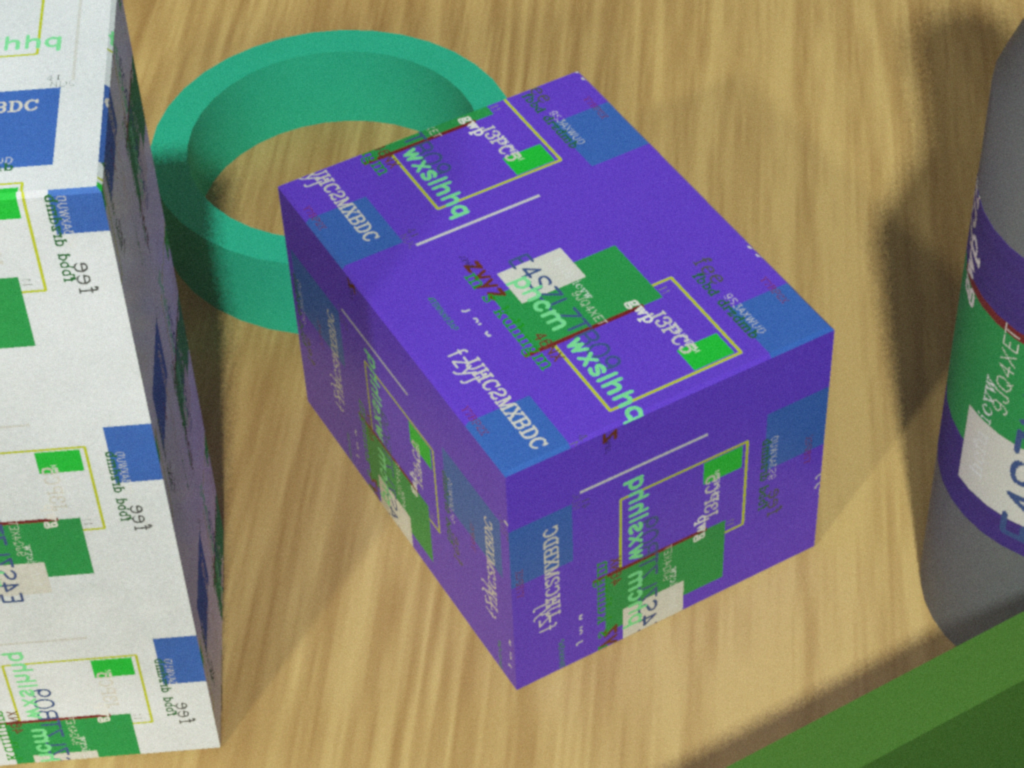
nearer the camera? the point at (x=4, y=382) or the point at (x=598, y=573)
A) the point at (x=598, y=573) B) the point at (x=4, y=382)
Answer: B
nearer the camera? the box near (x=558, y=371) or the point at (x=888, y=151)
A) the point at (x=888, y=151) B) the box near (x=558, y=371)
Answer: B
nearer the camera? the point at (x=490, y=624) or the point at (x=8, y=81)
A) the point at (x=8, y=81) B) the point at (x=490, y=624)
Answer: A
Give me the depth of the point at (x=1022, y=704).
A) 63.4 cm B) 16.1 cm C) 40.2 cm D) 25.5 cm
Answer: C
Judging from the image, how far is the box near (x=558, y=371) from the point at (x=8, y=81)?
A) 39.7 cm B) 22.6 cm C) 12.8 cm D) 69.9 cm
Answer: C
